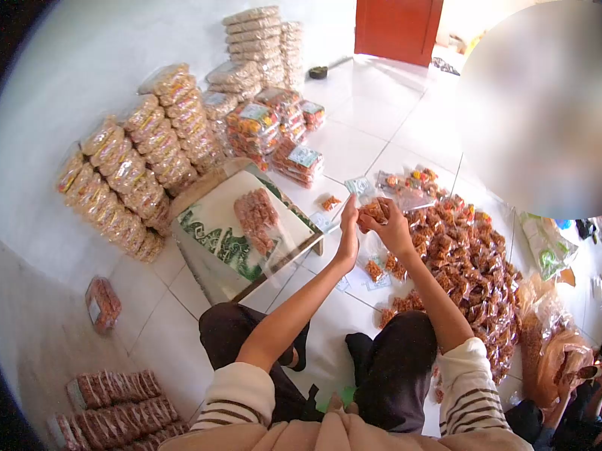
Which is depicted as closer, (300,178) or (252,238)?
(252,238)

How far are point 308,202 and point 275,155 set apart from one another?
238mm

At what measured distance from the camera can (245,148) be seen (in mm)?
971

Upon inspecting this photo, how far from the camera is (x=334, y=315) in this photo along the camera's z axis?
0.715 metres

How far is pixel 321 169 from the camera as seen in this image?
0.926m

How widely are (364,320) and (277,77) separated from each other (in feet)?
3.760

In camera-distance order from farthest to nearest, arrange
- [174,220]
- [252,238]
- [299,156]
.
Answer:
[299,156] > [174,220] > [252,238]

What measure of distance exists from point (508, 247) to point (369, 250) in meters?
0.711

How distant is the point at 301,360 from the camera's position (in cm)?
62.1

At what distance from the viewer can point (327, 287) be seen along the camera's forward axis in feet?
1.252

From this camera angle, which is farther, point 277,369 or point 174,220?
point 174,220

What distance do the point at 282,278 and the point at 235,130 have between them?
653mm

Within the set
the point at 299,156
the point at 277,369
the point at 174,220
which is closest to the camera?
the point at 277,369

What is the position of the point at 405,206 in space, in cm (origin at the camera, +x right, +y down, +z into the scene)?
(41.8, -7.7, 85.6)

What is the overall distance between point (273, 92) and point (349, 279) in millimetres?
896

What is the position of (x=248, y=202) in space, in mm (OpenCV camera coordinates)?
(-164, -71, 709)

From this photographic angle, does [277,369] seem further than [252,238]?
No

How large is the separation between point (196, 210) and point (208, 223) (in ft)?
0.238

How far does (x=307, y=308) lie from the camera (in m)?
0.361

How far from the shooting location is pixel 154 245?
0.852 metres

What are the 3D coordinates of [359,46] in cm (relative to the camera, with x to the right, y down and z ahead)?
(40.1, -139.7, 135.0)

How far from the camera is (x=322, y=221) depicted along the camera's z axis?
887mm

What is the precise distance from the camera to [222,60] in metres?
0.945
